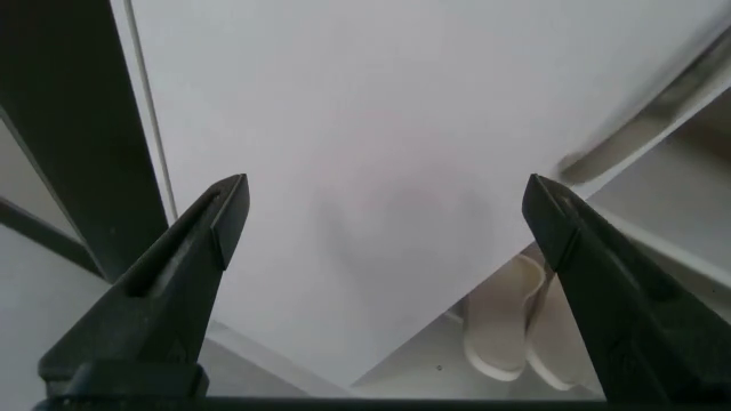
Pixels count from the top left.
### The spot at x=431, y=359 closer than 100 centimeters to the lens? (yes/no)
yes

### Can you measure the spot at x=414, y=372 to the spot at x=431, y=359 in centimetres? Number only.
3.4

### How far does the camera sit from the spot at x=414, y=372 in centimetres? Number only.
56.5

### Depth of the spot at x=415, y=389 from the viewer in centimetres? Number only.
55.6

